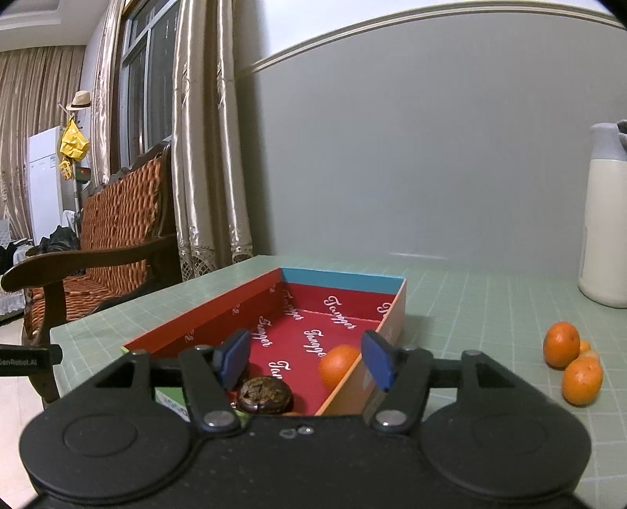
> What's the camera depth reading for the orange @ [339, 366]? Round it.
approx. 20 cm
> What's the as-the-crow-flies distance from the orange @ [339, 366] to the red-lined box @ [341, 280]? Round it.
approx. 17 cm
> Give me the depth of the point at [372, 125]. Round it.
approx. 57 cm
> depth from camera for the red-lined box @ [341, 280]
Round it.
approx. 36 cm
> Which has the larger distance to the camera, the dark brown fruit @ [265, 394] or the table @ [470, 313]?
the table
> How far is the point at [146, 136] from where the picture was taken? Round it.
approx. 138 cm
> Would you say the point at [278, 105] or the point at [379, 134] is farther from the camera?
the point at [278, 105]
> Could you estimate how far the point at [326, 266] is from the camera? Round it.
approx. 63 cm
